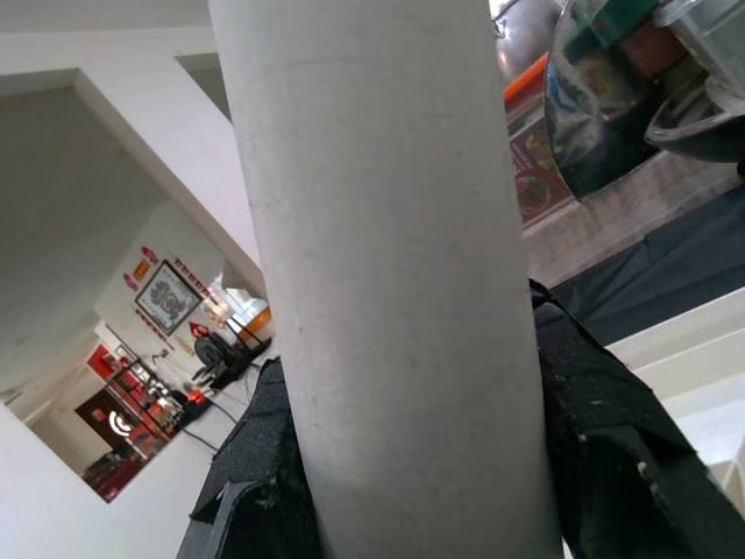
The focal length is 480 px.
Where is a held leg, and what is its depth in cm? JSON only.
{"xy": [396, 291], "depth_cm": 5.4}
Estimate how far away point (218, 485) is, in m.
0.060
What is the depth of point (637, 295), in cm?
59.1
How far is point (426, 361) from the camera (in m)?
0.055
